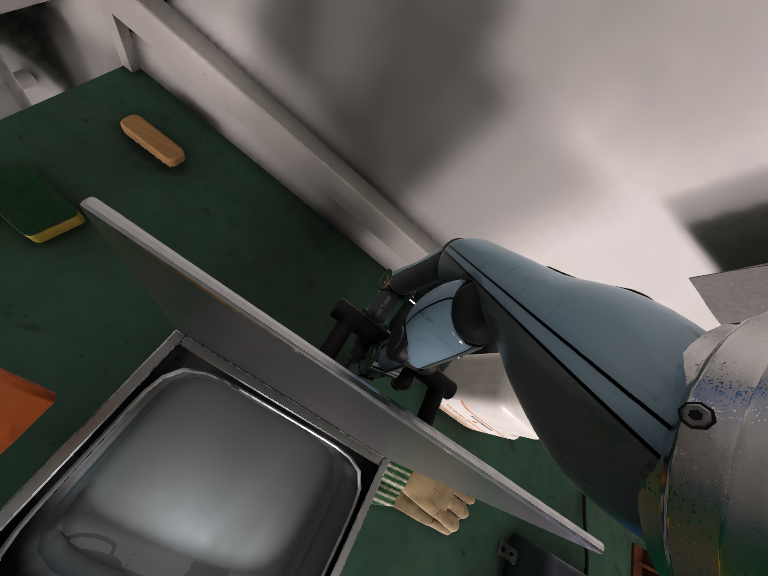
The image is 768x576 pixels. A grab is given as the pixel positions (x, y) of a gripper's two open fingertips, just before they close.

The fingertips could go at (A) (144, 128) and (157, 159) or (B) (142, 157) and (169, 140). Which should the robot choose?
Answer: B

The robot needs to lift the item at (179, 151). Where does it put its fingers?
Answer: [[140, 164], [168, 132]]

